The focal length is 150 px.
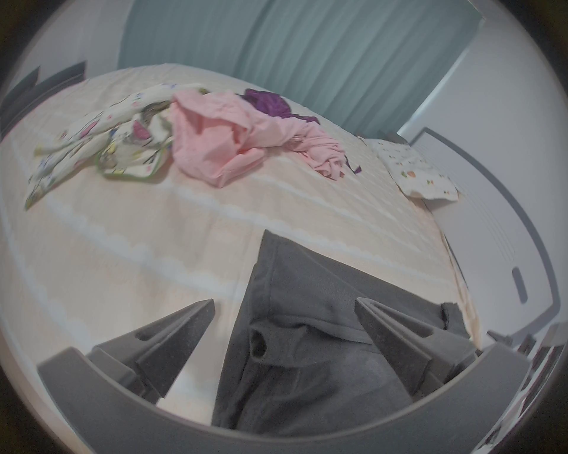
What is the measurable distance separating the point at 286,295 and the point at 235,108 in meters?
0.212

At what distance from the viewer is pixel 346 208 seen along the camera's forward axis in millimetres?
268

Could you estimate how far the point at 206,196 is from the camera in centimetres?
15.3

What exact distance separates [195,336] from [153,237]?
0.298 ft

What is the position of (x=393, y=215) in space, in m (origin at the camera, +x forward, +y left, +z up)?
(0.372, -0.307, 0.033)

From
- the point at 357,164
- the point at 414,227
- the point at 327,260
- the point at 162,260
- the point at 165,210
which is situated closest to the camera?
the point at 162,260

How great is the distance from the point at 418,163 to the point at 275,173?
38.61 inches

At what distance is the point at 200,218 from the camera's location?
0.450ft

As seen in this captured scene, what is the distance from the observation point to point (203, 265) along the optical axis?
0.117 m

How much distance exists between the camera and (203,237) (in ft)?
0.424

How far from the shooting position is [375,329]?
0.066 meters

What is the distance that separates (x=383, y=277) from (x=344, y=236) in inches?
3.60

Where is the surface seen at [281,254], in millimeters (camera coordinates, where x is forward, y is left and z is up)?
(142, 2, -26)

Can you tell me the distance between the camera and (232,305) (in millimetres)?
109

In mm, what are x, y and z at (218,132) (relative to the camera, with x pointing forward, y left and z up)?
(158, 79, 113)

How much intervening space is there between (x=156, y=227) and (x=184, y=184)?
0.060 meters

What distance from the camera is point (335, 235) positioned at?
0.686 ft

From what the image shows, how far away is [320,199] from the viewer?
244mm

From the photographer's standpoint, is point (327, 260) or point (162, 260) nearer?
point (162, 260)

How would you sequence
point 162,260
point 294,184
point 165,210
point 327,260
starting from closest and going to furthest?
point 162,260 < point 165,210 < point 327,260 < point 294,184

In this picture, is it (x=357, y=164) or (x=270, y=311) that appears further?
(x=357, y=164)

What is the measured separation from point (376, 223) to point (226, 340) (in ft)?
1.054

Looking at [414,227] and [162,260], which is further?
[414,227]
